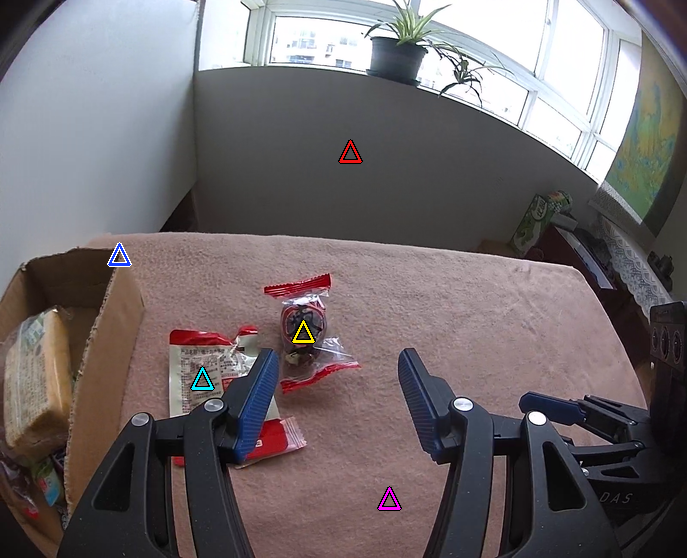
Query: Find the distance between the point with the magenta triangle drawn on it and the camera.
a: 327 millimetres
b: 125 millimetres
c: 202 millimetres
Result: b
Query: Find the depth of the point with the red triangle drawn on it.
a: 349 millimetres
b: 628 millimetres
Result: b
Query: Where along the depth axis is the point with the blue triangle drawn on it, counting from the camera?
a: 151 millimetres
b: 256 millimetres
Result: a
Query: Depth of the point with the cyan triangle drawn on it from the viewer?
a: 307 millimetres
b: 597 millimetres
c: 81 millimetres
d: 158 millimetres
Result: d
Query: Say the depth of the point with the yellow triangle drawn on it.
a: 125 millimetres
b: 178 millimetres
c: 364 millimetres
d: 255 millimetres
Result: b
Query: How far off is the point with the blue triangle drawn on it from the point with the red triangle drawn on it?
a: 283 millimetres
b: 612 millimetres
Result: b
